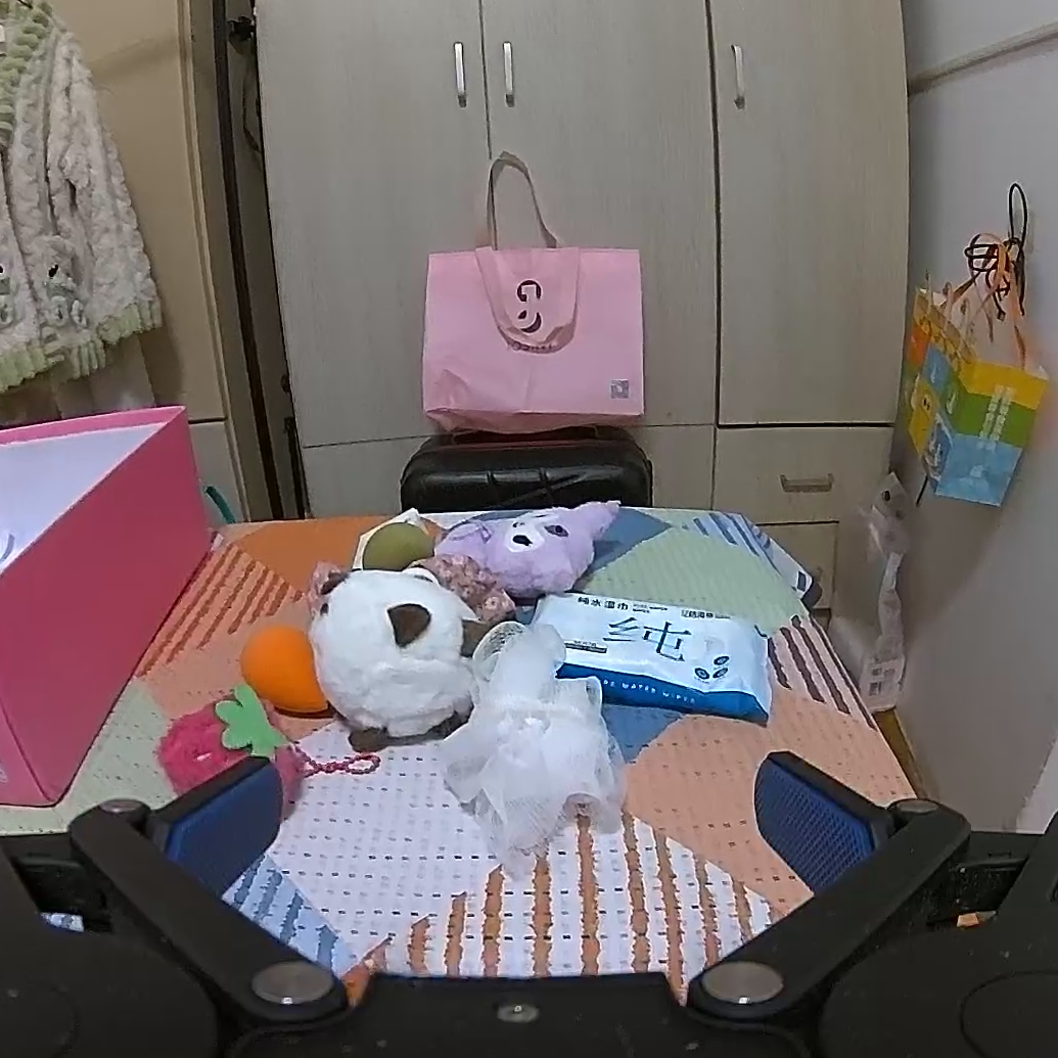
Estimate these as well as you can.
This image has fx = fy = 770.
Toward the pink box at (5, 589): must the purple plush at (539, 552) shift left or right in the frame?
Left.

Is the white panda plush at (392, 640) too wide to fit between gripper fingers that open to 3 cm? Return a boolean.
True

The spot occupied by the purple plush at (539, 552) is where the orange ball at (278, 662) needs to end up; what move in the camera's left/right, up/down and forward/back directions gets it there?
Right 12.6 cm; up 5.6 cm; forward 7.6 cm.

